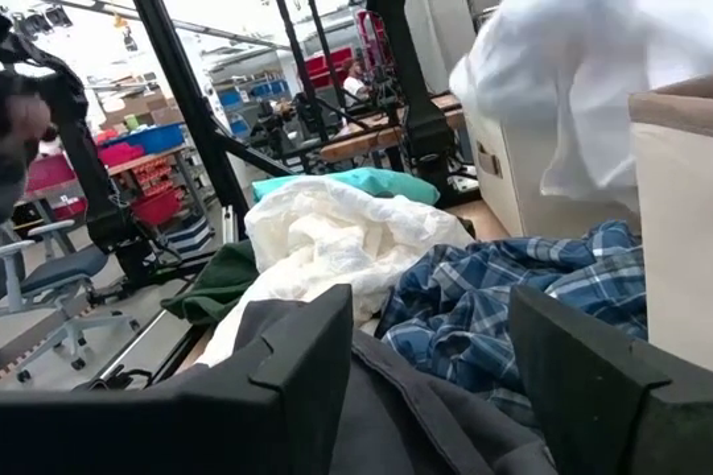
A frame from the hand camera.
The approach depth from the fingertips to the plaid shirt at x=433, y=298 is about 19.9 cm.
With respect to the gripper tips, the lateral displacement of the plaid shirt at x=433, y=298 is 2.3 cm right.
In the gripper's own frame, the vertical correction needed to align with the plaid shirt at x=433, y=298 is 10.6 cm down.
